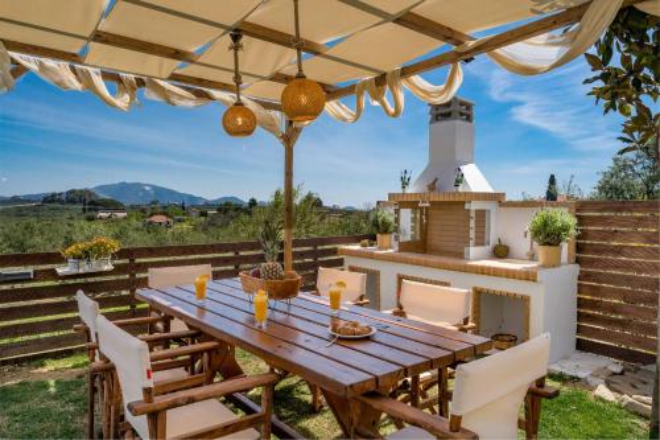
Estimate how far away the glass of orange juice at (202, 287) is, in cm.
301.0
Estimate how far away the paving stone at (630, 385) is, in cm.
332.4
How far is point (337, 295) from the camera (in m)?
2.684
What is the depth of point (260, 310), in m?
2.369
